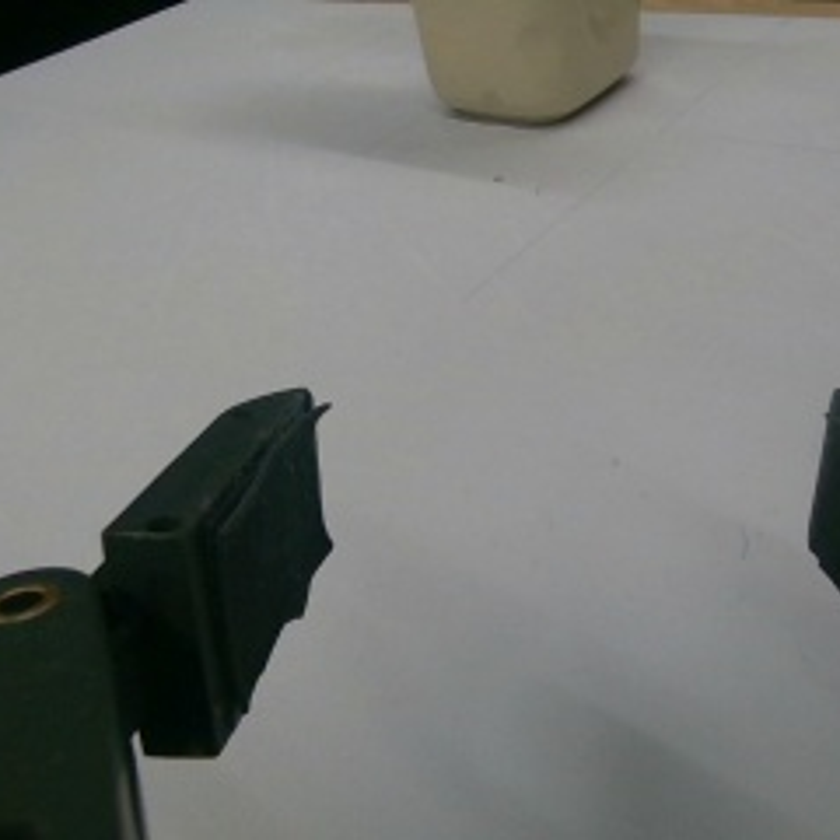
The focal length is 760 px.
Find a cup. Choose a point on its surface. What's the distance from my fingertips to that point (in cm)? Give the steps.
Where the fingertips would meet: pixel (566, 464), depth ≈ 11.2 cm
Cup: pixel (526, 54), depth ≈ 30.5 cm
Forward = object depth - fingertip depth = 30.5 - 11.2 = 19.3 cm
Right of the fingertips ≈ -0.1 cm
Down from the fingertips ≈ -15.4 cm
Total distance = sqrt(forward^2 + right^2 + down^2) = sqrt(19.3^2 + (-0.1)^2 + (-15.4)^2) = 24.7 cm
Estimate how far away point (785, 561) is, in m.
0.15
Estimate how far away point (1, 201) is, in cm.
36.0
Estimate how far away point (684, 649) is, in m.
0.14
